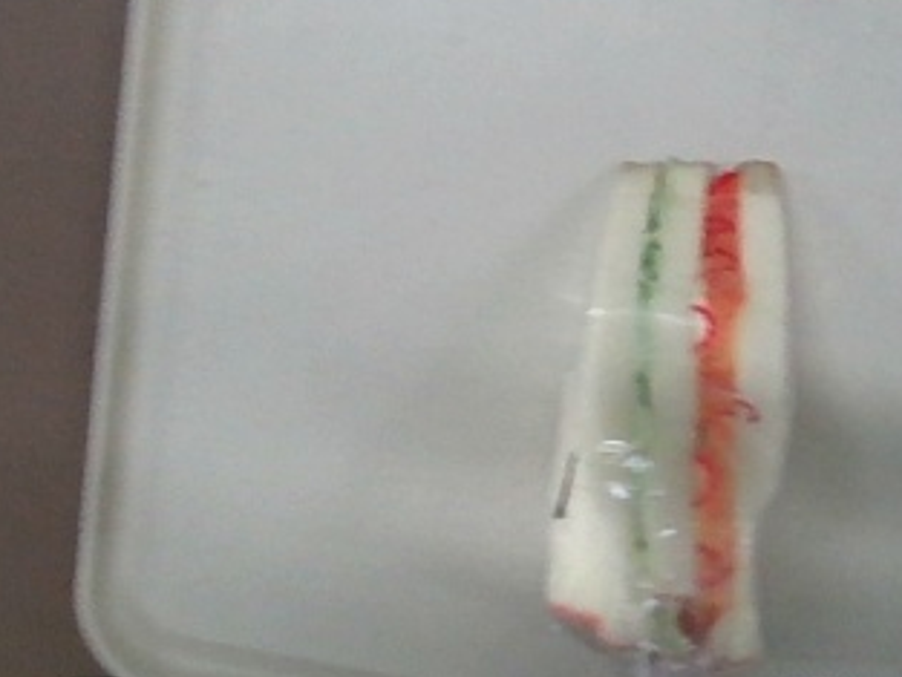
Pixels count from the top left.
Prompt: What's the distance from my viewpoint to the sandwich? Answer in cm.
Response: Approximately 29.2 cm

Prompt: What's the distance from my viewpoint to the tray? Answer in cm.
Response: Approximately 33.7 cm

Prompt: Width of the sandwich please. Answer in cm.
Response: Approximately 6.1 cm

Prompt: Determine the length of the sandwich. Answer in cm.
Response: Approximately 14.4 cm

